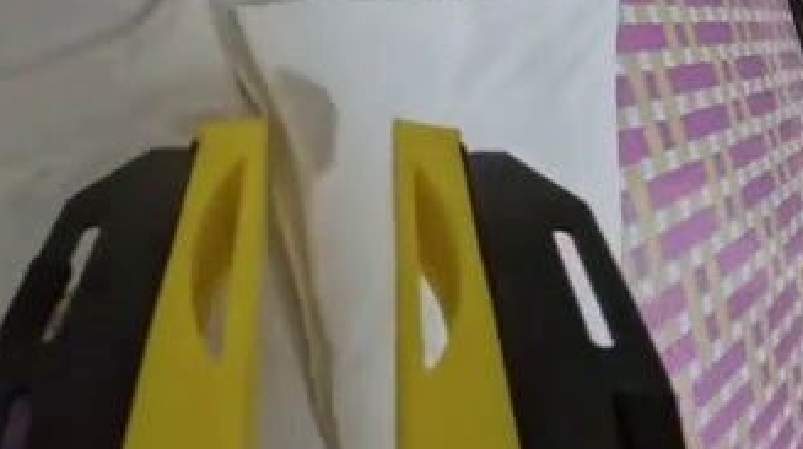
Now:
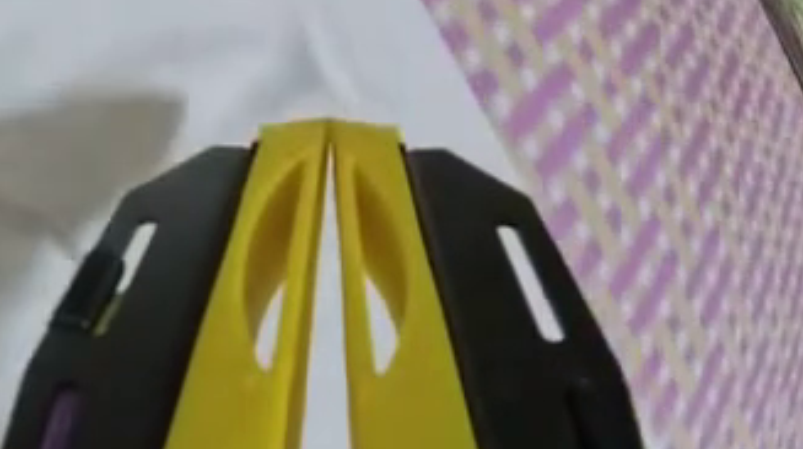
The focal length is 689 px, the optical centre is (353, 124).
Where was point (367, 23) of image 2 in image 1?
hidden
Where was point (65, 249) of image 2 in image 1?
out of view
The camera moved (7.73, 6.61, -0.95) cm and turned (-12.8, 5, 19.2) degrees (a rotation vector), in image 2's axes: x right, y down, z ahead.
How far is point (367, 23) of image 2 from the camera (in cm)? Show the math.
Same point in image 1: hidden, so can't triangulate
Depth by eye: about 26.0 cm
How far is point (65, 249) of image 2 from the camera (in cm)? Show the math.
Same point in image 1: out of view, so can't triangulate
Depth by eye: about 17.4 cm
